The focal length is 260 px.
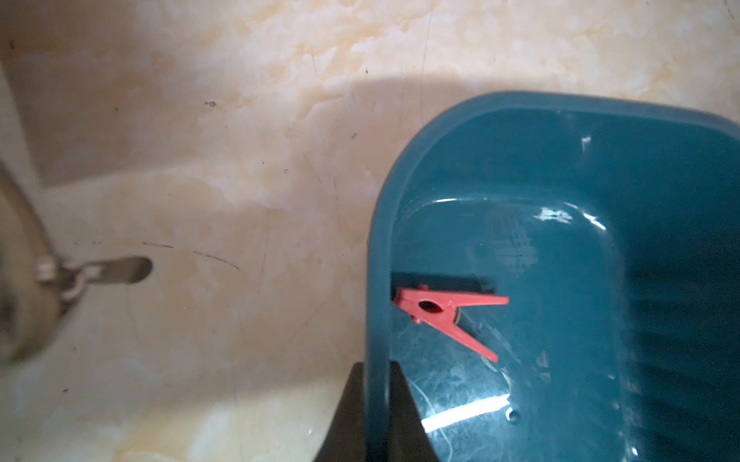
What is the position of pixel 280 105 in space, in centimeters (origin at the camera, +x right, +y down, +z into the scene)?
(-5.2, -6.4, 14.6)

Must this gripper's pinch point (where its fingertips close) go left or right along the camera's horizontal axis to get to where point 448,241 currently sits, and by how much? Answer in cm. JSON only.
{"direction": "right", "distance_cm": 4.1}

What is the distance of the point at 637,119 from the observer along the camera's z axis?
0.312ft

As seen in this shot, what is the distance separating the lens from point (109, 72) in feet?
0.452

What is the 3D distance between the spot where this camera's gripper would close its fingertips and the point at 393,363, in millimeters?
12

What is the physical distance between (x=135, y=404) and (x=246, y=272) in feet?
0.237

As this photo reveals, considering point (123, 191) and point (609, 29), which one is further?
point (609, 29)

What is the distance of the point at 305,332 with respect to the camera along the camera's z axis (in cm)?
13.2

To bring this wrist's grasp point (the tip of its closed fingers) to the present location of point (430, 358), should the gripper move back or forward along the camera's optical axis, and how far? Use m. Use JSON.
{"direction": "forward", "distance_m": 0.039}

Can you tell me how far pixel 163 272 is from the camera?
128 millimetres

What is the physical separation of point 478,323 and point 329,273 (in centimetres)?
8.3

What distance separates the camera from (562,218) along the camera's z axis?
151 mm

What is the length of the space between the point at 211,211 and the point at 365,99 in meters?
0.102

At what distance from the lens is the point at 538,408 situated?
13.7 centimetres

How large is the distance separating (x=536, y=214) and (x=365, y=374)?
0.132m

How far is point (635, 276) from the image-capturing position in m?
0.147

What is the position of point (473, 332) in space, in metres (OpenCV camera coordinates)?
(0.053, 0.051, 0.138)

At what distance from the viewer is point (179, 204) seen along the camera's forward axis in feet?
0.434

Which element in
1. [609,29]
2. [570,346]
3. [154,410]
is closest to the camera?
[154,410]

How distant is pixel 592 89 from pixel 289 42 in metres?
0.193

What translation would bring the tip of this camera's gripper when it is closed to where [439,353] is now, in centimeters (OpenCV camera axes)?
(3.4, 1.0, 3.9)

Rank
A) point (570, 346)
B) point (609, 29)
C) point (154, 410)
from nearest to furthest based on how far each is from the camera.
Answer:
point (154, 410) → point (570, 346) → point (609, 29)

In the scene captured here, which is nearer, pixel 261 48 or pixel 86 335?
pixel 86 335

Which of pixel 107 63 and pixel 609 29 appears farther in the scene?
pixel 609 29

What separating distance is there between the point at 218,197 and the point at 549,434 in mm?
207

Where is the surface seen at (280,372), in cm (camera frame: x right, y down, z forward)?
(-4.6, 6.7, 12.9)

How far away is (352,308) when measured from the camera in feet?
0.443
